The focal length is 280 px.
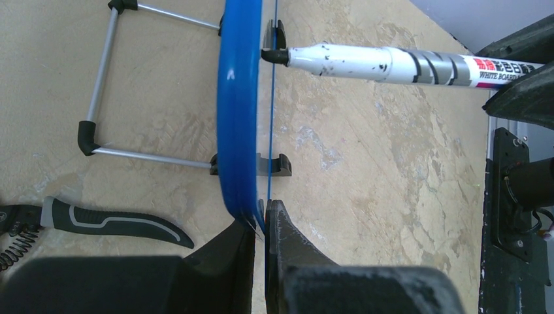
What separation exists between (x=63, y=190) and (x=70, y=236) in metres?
0.034

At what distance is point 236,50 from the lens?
0.071 metres

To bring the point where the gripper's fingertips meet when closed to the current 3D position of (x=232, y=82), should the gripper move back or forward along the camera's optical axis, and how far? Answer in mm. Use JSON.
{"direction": "back", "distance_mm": 78}

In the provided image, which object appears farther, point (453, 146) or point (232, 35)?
point (453, 146)

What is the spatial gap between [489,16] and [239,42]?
624 millimetres

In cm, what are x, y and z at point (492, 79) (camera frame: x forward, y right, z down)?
(9.0, 6.8, -2.6)

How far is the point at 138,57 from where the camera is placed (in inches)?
9.95

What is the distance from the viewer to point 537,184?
36.8 centimetres

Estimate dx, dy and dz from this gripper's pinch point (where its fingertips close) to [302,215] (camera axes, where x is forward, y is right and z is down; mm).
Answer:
(123, 28, 30)

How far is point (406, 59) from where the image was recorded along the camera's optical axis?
78 millimetres

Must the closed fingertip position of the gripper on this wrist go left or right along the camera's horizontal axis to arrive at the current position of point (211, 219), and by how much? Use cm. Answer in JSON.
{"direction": "left", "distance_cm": 5.1}

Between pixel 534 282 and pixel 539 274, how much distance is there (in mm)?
19

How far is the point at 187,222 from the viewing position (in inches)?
8.98

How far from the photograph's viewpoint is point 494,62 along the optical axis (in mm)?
89

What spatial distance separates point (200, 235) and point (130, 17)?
8.34 inches

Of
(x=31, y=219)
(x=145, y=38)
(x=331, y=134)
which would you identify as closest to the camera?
(x=31, y=219)

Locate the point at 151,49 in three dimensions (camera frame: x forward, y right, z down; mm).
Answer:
(260, -121, -103)

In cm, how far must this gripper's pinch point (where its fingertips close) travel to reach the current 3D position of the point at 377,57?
9.6

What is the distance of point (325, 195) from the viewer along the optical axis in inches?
11.38

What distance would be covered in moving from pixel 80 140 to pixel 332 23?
322 mm

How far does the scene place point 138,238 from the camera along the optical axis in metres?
0.211

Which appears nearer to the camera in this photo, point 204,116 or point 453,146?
point 204,116

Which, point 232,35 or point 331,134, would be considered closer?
point 232,35

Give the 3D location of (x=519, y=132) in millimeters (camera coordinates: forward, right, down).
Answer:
(476, 409, -46)

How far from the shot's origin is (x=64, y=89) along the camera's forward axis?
0.220m

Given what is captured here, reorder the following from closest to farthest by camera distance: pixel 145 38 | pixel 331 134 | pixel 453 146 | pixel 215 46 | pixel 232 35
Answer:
pixel 232 35, pixel 145 38, pixel 215 46, pixel 331 134, pixel 453 146

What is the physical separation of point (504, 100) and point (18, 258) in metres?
0.272
